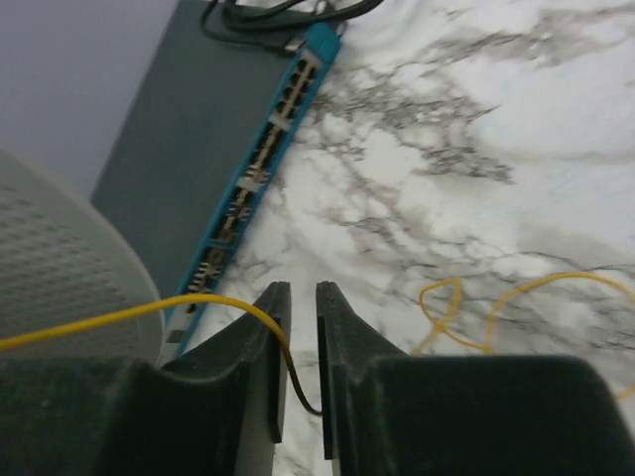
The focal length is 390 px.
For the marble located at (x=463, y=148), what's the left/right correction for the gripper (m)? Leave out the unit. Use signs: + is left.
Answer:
-0.110
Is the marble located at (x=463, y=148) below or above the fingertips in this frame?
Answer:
above
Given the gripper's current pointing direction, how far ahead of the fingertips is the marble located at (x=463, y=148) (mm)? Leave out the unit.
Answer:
148
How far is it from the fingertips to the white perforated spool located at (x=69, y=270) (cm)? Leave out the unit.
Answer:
7.7
